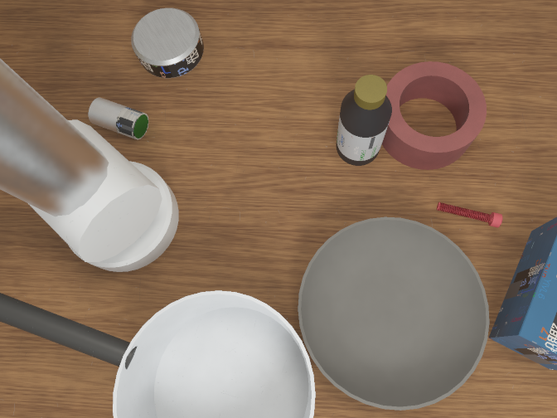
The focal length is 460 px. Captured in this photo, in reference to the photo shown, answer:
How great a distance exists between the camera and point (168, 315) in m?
0.430

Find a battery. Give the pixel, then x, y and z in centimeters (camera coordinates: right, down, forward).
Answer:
(118,118), at (-18.6, -10.6, 54.5)

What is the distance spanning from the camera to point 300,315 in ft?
1.498

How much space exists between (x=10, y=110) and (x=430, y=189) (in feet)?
1.371

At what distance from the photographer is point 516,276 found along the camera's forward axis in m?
0.482

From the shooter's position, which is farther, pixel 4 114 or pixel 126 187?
pixel 126 187

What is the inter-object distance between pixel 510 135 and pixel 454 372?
284mm

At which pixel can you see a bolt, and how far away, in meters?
(469, 213), 0.505 meters

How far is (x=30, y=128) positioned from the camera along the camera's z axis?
300mm

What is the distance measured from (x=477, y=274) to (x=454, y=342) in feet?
0.238

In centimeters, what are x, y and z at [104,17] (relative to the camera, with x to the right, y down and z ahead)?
(-23.5, -25.8, 63.1)

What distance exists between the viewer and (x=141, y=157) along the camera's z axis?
564mm

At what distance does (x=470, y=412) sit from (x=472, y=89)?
0.340 metres

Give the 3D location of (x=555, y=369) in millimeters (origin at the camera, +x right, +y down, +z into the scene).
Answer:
(273, 158, 450)

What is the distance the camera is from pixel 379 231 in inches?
19.31

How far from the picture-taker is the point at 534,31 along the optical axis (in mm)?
582

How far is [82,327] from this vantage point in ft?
1.344

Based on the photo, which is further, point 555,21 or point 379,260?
point 555,21

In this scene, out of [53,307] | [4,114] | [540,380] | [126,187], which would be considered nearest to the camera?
[4,114]
